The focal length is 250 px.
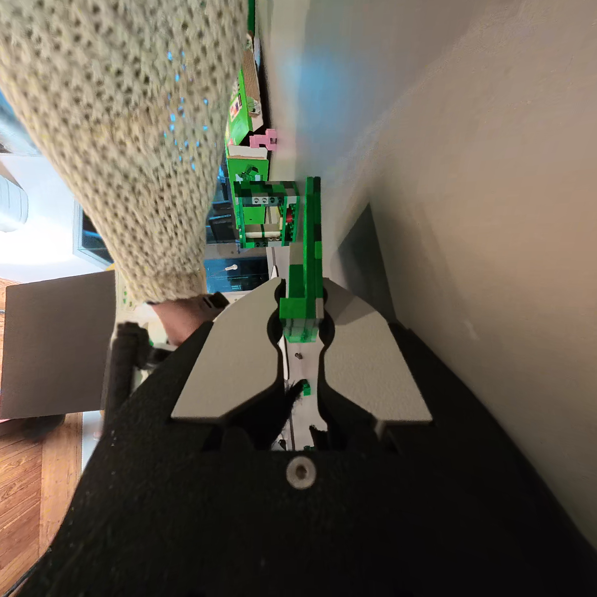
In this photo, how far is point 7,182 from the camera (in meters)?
2.23

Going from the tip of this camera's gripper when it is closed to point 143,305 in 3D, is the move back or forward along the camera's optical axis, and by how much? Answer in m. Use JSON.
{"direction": "forward", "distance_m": 0.330}

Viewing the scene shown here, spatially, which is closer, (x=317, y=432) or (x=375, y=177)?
(x=375, y=177)

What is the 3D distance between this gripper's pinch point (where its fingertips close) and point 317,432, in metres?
0.16

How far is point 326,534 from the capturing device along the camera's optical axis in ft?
0.14

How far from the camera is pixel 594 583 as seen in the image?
0.158ft

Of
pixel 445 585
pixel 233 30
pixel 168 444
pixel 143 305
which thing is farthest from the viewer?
pixel 143 305

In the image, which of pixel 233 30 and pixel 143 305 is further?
pixel 143 305

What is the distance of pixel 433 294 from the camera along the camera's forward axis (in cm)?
8.3

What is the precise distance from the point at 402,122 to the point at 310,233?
0.167ft

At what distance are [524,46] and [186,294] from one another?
21.6cm

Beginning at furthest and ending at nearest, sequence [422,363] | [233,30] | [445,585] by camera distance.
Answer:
[233,30] → [422,363] → [445,585]

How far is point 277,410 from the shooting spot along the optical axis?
76 mm

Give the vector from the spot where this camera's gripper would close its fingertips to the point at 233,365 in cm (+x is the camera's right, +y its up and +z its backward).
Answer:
(-2.0, -3.0, 6.7)

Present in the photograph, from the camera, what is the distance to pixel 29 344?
1.764 feet

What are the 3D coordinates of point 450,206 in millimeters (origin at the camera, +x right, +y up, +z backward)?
(45, 27, -74)

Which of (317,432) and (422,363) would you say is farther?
(317,432)

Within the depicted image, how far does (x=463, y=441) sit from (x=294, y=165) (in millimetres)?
276

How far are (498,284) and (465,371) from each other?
0.090 ft

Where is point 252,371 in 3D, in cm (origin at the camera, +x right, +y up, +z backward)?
(-1.4, -2.2, -7.5)

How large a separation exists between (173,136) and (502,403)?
6.65 inches

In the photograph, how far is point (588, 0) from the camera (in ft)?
0.14

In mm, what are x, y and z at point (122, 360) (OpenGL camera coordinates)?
(-176, -63, -252)

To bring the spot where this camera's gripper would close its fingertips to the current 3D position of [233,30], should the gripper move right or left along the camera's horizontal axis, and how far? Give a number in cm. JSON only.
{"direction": "left", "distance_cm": 2.8}

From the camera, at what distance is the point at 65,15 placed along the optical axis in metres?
0.09

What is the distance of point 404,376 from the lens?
74mm

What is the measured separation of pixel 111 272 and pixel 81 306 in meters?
0.09
